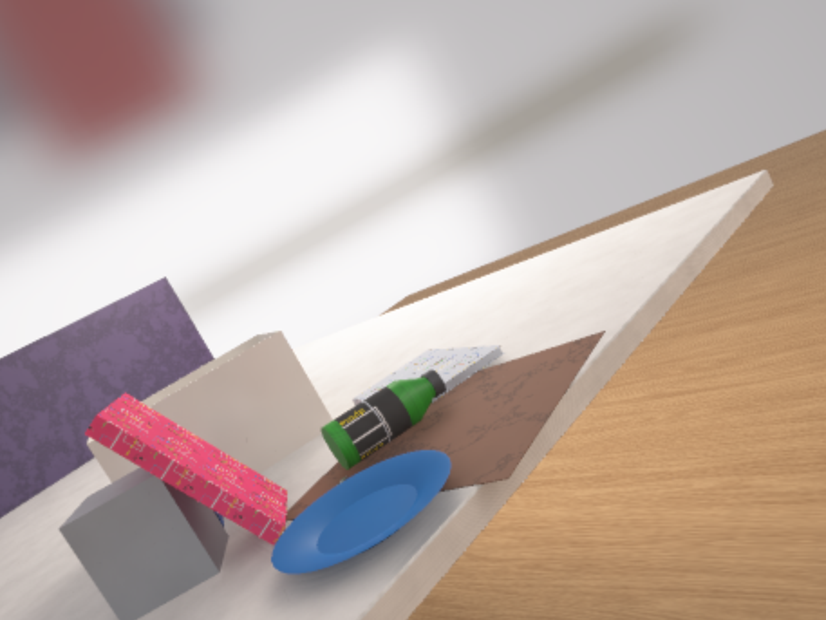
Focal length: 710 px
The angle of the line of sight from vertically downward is 82 deg.
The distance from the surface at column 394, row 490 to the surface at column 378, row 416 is 13.4 cm.
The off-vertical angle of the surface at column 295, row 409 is 0 deg.
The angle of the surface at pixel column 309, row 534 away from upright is 69 deg.
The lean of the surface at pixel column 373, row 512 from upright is 90 deg.
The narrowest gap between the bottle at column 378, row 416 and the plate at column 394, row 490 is 5.3 cm.
